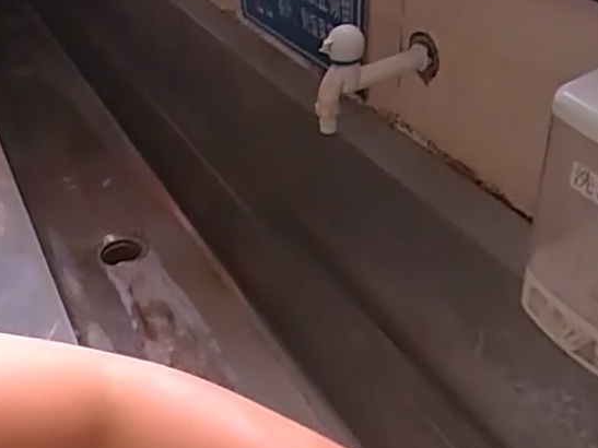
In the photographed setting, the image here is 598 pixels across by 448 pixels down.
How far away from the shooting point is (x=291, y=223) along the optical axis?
3.734 feet

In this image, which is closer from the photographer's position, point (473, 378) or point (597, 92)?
point (597, 92)

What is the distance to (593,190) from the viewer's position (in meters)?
0.410

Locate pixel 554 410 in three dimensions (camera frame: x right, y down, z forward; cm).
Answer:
(21.2, 15.4, 61.9)

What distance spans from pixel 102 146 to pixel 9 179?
0.543 m

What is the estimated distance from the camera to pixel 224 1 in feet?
3.421

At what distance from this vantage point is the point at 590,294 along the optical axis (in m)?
0.475

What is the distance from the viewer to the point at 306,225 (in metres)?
1.101

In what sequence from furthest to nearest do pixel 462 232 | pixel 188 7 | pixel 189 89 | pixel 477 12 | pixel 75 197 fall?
pixel 75 197, pixel 189 89, pixel 188 7, pixel 462 232, pixel 477 12

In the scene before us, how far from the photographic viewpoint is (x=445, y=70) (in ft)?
2.112

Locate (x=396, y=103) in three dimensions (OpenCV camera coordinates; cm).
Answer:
(10.3, -13.2, 74.1)

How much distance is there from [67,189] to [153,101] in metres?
0.277

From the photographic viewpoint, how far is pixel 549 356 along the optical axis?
0.599 m

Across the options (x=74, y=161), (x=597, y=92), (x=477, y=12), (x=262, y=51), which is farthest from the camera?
(x=74, y=161)

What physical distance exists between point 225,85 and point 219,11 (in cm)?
15.9

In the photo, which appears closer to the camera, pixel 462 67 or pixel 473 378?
pixel 462 67

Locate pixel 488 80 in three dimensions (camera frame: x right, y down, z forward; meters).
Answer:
(0.160, -0.125, 0.597)

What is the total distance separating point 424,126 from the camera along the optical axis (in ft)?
2.327

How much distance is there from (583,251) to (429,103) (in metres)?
0.230

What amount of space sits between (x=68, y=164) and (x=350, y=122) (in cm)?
118.1

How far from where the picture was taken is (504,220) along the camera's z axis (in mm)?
635

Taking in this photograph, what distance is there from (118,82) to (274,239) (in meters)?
0.691

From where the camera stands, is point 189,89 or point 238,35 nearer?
point 238,35
